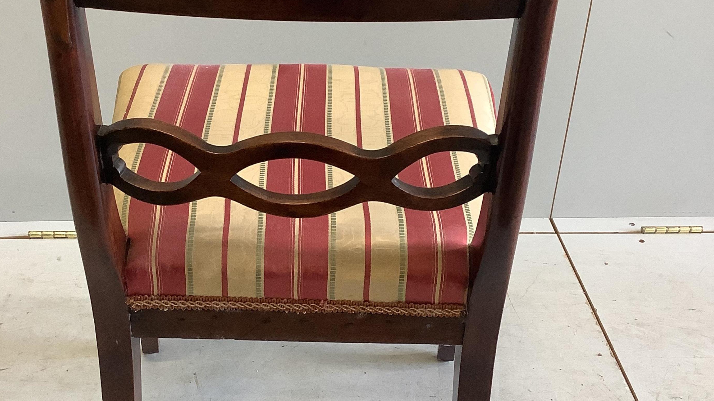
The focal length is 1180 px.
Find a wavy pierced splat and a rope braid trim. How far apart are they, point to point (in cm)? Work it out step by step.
Wavy pierced splat: at (300, 147), depth ≈ 112.0 cm
Rope braid trim: at (286, 306), depth ≈ 126.3 cm
Difference in the image plane ≈ 16.5 cm
Depth difference = 126.3 - 112.0 = 14.3 cm
Distance = √(difference in the image plane² + depth difference²) = √(16.5² + 14.3²) = 21.8 cm
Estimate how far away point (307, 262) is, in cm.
122.8
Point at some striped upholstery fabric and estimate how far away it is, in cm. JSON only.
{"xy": [306, 246], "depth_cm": 122.8}
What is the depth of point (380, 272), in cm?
123.0
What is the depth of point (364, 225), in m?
1.236
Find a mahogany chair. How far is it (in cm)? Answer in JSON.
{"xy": [274, 146], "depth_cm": 111.7}
